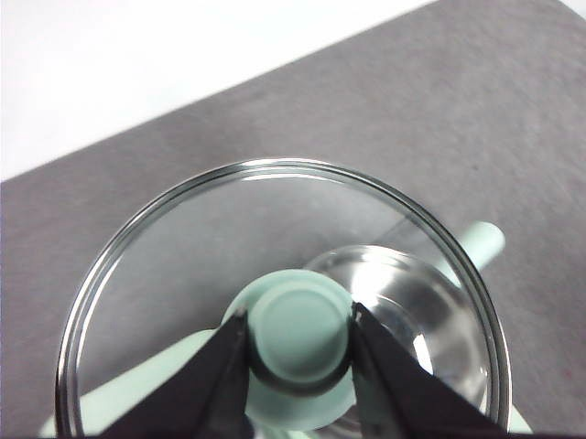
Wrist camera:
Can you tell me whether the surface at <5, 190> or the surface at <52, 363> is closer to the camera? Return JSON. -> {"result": "surface at <52, 363>"}
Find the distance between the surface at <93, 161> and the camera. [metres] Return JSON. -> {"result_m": 0.535}
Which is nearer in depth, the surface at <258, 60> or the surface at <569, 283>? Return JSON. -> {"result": "surface at <569, 283>"}
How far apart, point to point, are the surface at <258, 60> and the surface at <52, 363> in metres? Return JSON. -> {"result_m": 0.453}
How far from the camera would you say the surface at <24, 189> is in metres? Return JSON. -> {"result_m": 0.513}
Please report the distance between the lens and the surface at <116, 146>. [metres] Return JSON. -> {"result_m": 0.547}
